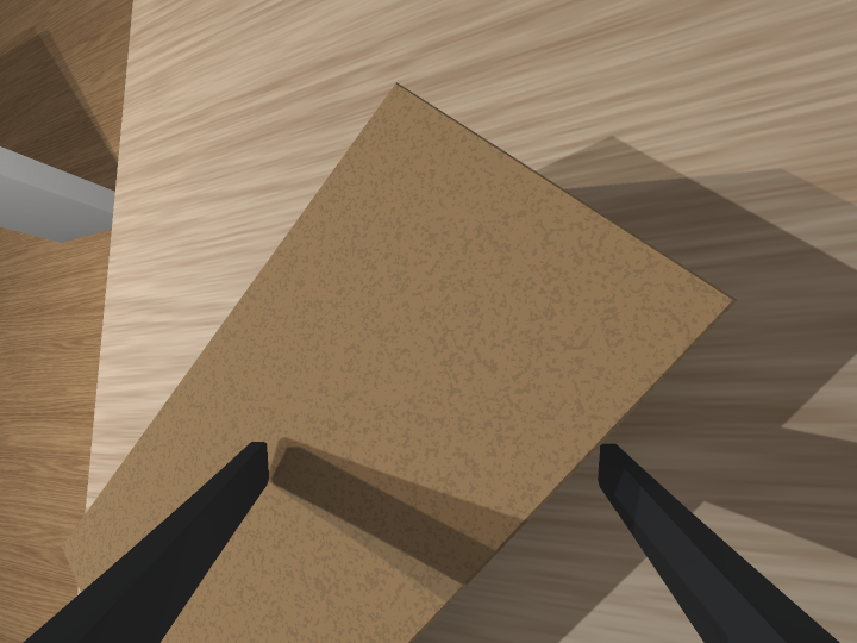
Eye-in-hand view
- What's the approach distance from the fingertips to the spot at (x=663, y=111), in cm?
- 8.9 centimeters
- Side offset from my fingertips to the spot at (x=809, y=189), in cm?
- 15.8 centimeters to the right
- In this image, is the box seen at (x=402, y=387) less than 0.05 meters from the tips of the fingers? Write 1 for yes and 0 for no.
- 1
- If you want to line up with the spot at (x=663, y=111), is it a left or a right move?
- right
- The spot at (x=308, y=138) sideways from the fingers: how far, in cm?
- 8.5 centimeters to the left
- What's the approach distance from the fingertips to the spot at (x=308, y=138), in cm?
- 17.6 centimeters
